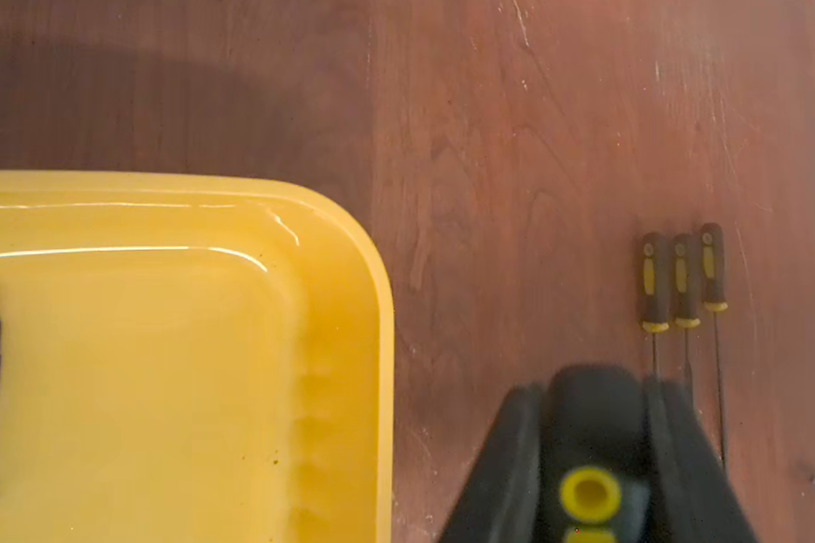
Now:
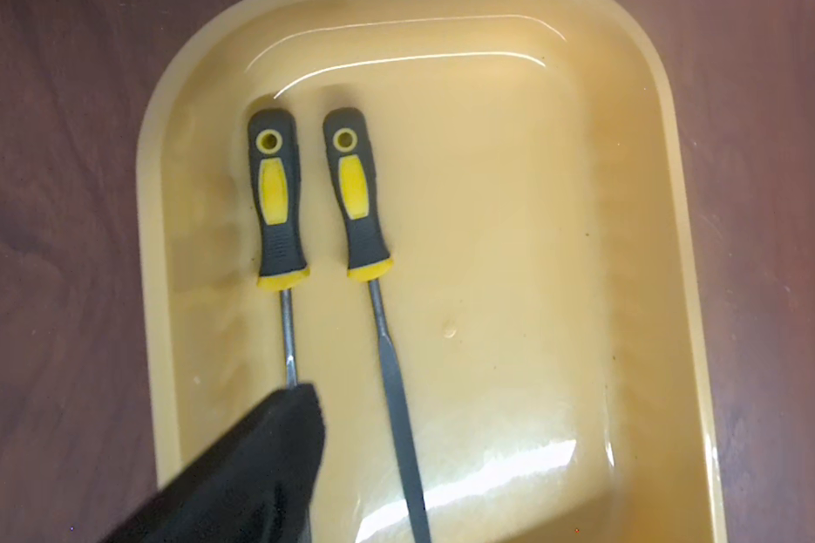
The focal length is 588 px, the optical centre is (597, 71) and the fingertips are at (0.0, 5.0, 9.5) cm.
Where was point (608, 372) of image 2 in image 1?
out of view
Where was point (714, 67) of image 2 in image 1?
[444, 269]
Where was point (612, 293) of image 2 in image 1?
[294, 534]
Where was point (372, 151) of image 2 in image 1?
[0, 368]
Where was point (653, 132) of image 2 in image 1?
[369, 352]
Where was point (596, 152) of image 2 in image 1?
[304, 363]
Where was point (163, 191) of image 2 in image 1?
out of view
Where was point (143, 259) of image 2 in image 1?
out of view
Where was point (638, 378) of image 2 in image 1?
out of view
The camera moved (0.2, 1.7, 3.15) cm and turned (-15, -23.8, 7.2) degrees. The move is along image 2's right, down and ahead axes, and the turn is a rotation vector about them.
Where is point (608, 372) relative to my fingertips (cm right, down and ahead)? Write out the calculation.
Same point in image 1: out of view, so can't triangulate
Depth ≈ 26.5 cm
Right of the camera ≈ 0.5 cm
Down from the camera ≈ 12.7 cm
Offset = (right, down, depth) - fingertips = (0.5, 12.7, 26.5) - (0.0, 5.0, 9.5) = (0.5, 7.7, 17.0) cm
Between the fingers? no
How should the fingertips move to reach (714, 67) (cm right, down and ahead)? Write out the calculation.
Same point in image 1: (444, 269)
Lens distortion: small, but non-square pixels can throw off triangulation
Depth ≈ 30.4 cm
Right of the camera = (x - centre x) · depth / focal length = (714 - 597) · 30.4 / 588 = 6.0 cm
Down from the camera = (y - centre y) · depth / focal length = (67 - 71) · 30.4 / 588 = -0.2 cm
Offset = (right, down, depth) - fingertips = (6.0, -0.2, 30.4) - (0.0, 5.0, 9.5) = (6.0, -5.2, 20.9) cm
Between the fingers? no
